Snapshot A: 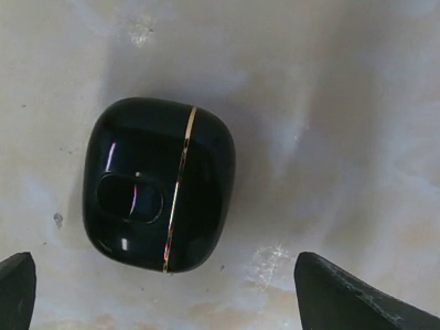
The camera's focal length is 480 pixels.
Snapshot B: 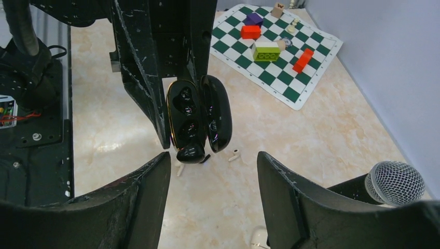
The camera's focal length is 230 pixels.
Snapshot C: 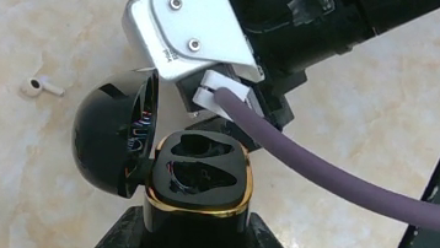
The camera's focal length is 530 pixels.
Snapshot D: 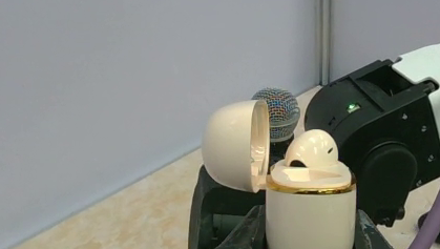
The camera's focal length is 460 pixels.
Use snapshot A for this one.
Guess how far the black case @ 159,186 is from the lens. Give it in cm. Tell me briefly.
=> Estimated at 13.3 centimeters.
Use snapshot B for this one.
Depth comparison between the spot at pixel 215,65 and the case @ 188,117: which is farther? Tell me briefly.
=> Probably the spot at pixel 215,65.
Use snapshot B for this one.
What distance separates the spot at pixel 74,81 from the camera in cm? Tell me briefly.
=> 47.5 centimeters, roughly.
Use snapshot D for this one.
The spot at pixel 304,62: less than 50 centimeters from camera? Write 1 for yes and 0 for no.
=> 0
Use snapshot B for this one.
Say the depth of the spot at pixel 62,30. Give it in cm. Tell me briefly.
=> Approximately 52.8 centimeters.
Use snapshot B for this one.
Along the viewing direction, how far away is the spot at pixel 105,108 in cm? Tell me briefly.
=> Estimated at 45.8 centimeters.
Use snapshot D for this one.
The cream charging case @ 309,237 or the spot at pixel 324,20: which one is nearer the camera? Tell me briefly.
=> The cream charging case @ 309,237.
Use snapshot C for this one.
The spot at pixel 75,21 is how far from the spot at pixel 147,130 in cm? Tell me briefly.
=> My estimate is 34.9 centimeters.
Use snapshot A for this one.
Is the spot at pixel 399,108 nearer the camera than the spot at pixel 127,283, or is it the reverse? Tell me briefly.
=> It looks like the spot at pixel 399,108 is nearer.
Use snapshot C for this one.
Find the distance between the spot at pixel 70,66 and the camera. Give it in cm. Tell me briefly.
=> Somewhere near 41.4 centimeters.
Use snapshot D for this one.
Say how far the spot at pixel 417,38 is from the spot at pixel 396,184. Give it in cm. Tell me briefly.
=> Around 76.9 centimeters, point to point.
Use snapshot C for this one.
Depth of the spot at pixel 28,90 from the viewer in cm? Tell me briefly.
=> Approximately 38.7 centimeters.
